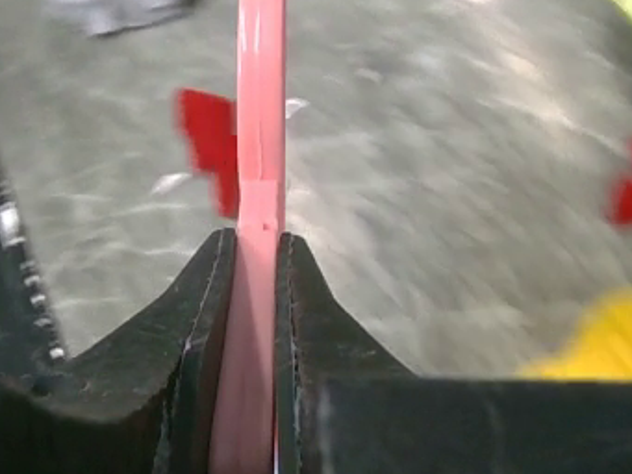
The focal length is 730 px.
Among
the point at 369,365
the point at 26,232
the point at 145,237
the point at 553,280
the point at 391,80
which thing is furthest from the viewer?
the point at 26,232

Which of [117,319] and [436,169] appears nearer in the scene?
[436,169]

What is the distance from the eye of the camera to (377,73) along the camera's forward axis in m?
0.410

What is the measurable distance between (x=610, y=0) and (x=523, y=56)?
0.051 metres

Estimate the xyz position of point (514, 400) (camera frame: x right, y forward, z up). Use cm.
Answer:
(0.9, 3.4, -0.7)

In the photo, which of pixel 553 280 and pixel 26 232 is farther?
pixel 26 232

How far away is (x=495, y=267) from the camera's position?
15.10 inches

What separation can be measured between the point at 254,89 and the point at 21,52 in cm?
41.8

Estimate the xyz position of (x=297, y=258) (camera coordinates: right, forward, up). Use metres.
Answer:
(-0.003, 0.124, -0.003)

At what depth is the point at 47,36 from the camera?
492 mm

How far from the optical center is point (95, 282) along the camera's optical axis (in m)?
0.466

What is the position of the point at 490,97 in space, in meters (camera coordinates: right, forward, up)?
(0.093, 0.389, 0.075)

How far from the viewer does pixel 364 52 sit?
16.27 inches

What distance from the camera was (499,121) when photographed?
387mm

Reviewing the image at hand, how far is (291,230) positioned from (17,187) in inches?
8.10

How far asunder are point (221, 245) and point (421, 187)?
27.9cm

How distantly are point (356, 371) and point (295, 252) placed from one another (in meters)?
0.050

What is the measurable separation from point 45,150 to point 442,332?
0.288m

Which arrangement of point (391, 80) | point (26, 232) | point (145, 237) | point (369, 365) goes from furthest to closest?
point (26, 232), point (145, 237), point (391, 80), point (369, 365)

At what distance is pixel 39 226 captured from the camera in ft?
1.586

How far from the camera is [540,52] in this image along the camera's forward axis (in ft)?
1.250

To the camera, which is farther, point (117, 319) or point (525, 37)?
point (117, 319)

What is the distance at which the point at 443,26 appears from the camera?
399 mm
